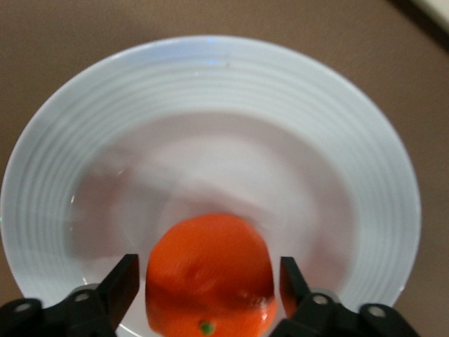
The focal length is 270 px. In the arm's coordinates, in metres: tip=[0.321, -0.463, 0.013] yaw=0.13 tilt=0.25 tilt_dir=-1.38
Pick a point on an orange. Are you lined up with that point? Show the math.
Orange: pixel (209, 287)
Spot straight below the gripper: (210, 259)
Error right in the picture ≈ 0.004 m
Error up in the picture ≈ 0.028 m, ignoring height (the point only appears below the landing spot because of the viewpoint)
Picture right, in the arm's axes = (cos(yaw), sin(yaw)) = (cos(0.13), sin(0.13)) = (0.992, 0.130)
Picture up, in the arm's axes = (-sin(yaw), cos(yaw)) = (-0.130, 0.992)
Move = error right × picture right + error up × picture up = 0.004 × (0.992, 0.130) + 0.028 × (-0.130, 0.992) = (0.000, 0.028) m
New position = tip + move = (0.321, -0.463) + (0.000, 0.028) = (0.321, -0.435) m
Length of the move = √(0.000² + 0.028²) = 0.028 m
Lined up (within 0.02 m)? 0.028 ≥ 0.02, so no
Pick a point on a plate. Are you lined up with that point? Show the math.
Plate: pixel (177, 129)
Spot straight below the gripper: (210, 259)
Error right in the picture ≈ -0.013 m
Error up in the picture ≈ 0.087 m
Picture right, in the arm's axes = (cos(yaw), sin(yaw)) = (cos(0.13), sin(0.13)) = (0.992, 0.130)
Picture up, in the arm's axes = (-sin(yaw), cos(yaw)) = (-0.130, 0.992)
Move = error right × picture right + error up × picture up = -0.013 × (0.992, 0.130) + 0.087 × (-0.130, 0.992) = (-0.024, 0.085) m
New position = tip + move = (0.321, -0.463) + (-0.024, 0.085) = (0.297, -0.378) m
Length of the move = √((-0.024)² + 0.085²) = 0.088 m
Lined up (within 0.02 m)? 0.088 ≥ 0.02, so no
